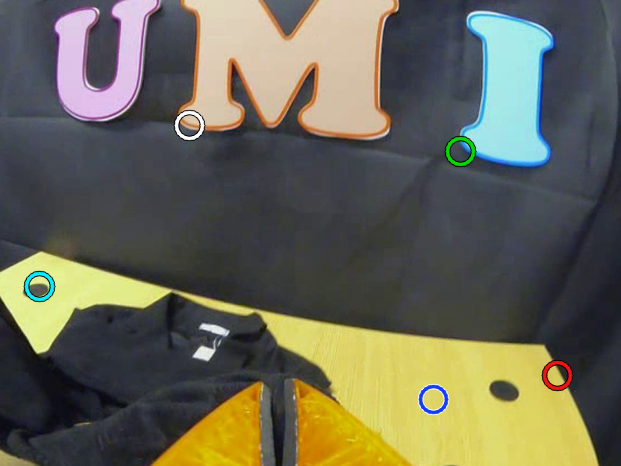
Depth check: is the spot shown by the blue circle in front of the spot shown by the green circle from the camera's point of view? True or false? true
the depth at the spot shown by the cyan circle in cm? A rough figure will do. It's 55 cm away.
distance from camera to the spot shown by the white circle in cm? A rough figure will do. 59 cm from the camera.
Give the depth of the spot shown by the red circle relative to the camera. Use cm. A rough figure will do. I'd estimate 49 cm.
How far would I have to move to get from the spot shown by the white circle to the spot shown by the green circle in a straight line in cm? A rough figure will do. That's roughly 46 cm.
